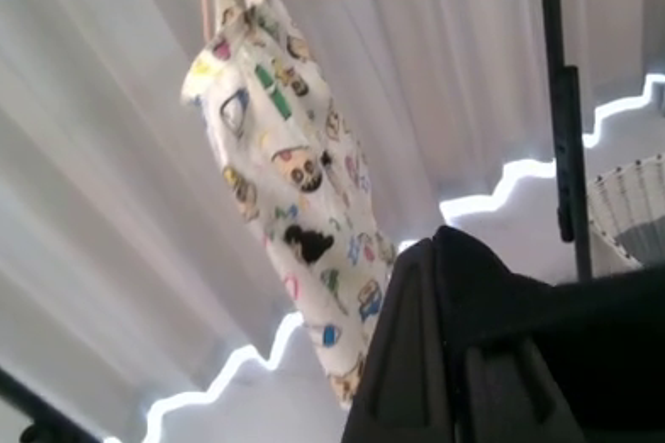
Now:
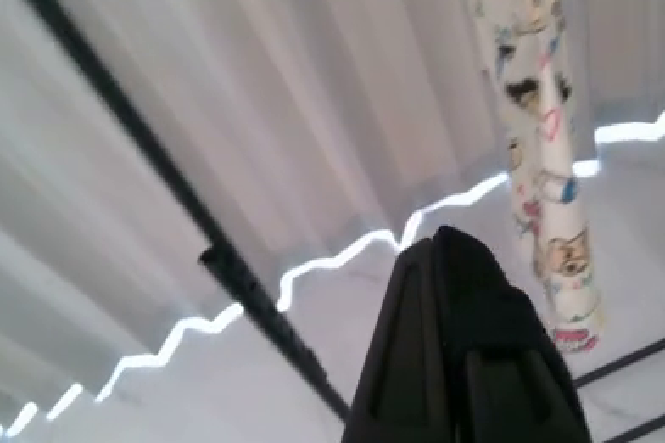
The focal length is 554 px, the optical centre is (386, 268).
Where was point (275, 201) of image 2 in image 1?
[124, 345]
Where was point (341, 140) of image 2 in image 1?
[183, 270]
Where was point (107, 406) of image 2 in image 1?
out of view
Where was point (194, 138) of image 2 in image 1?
[18, 302]
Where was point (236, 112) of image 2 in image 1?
[62, 267]
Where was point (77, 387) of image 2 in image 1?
out of view
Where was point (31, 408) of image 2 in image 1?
out of view
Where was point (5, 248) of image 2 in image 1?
out of view
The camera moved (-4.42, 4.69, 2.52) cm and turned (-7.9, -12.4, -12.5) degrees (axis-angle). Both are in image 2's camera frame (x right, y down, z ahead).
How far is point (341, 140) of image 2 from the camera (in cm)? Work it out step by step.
In image 1: (183, 270)
Lens distortion: small
Without the rotation = (183, 270) rotated by (7.9, 12.4, 12.5) degrees = (321, 166)
Disparity in y = 166 - 140 = 26 px
Pixels from centre = 166 - 268 = -102 px
Depth = (focal length * move down - pixels from centre * move ahead) / disparity = (554 * 4.69 - (-102) * 2.52) / 26 = (2598.26 - (-257.04)) / 26 = 2855.3 / 26 = 109.8 cm
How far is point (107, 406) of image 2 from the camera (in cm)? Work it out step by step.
In image 1: out of view, so can't triangulate
Depth ≈ 136.6 cm
